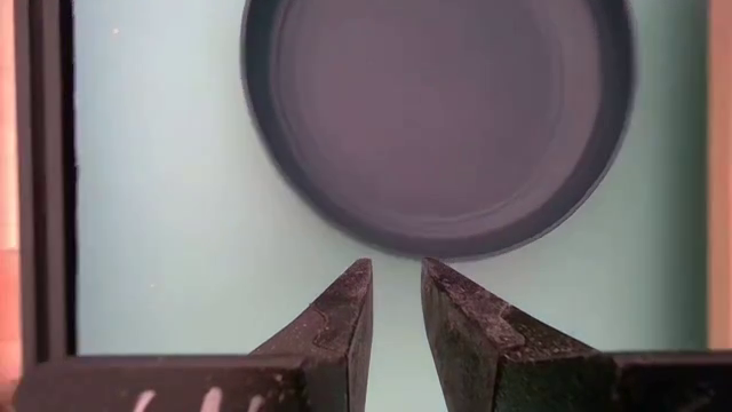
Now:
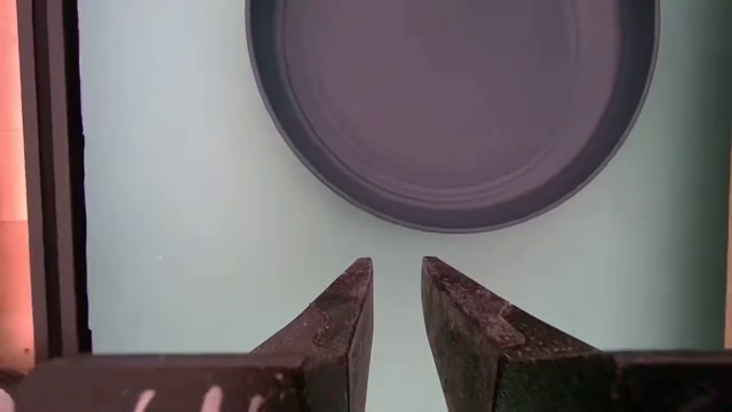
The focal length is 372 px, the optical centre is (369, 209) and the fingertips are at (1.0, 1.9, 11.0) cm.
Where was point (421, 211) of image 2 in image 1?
[407, 239]
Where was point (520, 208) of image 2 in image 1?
[505, 239]
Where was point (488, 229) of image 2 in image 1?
[473, 258]
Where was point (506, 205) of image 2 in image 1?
[490, 235]
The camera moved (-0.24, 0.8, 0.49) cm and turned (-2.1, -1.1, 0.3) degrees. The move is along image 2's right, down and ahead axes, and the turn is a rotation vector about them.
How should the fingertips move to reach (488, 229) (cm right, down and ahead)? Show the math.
Match in image 1: (473, 258)
Lens distortion: small
Corrected for the turn = (473, 258) rotated by (2.1, 1.1, -0.3) degrees = (481, 244)
Shift in y = 244 - 229 = 15 px
Pixels from centre = 244 - 209 = 35 px
Depth = (focal length * move down - pixels from centre * move ahead) / shift = (372 * 0.8 - 35 * 0.49) / 15 = (297.6 - 17.15) / 15 = 280.45 / 15 = 18.7 cm
Right of the camera = (x - centre x) * depth / focal length = (488 - 369) * 18.7 / 372 = 6.0 cm
Down from the camera = (y - centre y) * depth / focal length = (229 - 209) * 18.7 / 372 = 1.0 cm
From the fingertips = (right, down, depth) - fingertips = (6.0, 1.0, 18.7) - (1.0, 1.9, 11.0) = (5.0, -0.9, 7.7) cm
Between the fingers? no
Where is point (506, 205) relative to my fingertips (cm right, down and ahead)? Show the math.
Match in image 1: (490, 235)
Lens distortion: small
Corrected for the turn = (490, 235) rotated by (2.1, 1.1, -0.3) degrees = (498, 221)
Shift in y = 221 - 205 = 16 px
Pixels from centre = 221 - 209 = 12 px
Depth = (focal length * move down - pixels from centre * move ahead) / shift = (372 * 0.8 - 12 * 0.49) / 16 = (297.6 - 5.88) / 16 = 291.72 / 16 = 18.2 cm
Right of the camera = (x - centre x) * depth / focal length = (506 - 369) * 18.2 / 372 = 6.7 cm
Down from the camera = (y - centre y) * depth / focal length = (205 - 209) * 18.2 / 372 = -0.2 cm
From the fingertips = (right, down, depth) - fingertips = (6.7, -0.2, 18.2) - (1.0, 1.9, 11.0) = (5.7, -2.1, 7.2) cm
Between the fingers? no
